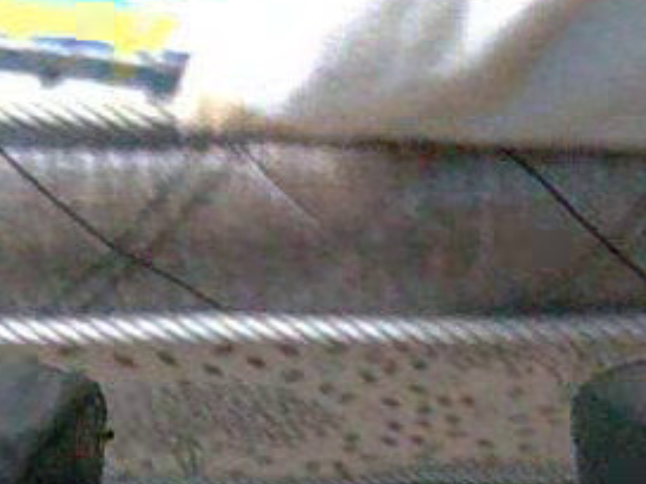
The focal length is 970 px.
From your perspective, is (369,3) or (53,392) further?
(369,3)

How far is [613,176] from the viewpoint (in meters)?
0.282

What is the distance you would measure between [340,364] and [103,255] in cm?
9.5

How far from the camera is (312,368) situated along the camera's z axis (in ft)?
1.109

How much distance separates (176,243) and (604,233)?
126 millimetres

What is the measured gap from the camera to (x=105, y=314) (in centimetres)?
30.4

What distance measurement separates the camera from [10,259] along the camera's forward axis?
28.7 cm

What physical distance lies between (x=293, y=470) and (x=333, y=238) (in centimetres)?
16.2

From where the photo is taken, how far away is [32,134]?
0.273 m

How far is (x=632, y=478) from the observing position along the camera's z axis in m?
0.088

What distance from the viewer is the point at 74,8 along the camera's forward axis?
11.47 inches

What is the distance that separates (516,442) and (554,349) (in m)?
0.083

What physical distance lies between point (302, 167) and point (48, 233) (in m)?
0.078

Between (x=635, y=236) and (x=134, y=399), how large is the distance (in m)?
0.181

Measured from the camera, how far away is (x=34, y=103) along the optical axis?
0.273 meters

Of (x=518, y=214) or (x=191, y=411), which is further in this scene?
(x=191, y=411)

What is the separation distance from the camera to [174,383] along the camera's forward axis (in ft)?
1.119

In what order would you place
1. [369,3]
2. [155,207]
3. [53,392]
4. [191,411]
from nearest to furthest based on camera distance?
[53,392] < [369,3] < [155,207] < [191,411]

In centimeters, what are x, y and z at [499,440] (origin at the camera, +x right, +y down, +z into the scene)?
(7.3, 8.2, 39.7)

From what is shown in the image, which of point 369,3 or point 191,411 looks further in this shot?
point 191,411

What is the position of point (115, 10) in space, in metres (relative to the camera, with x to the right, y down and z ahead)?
(-0.062, -0.069, 0.292)

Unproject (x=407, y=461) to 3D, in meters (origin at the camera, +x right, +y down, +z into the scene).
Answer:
(0.036, 0.095, 0.412)

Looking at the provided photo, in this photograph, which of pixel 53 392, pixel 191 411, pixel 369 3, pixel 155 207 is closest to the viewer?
pixel 53 392
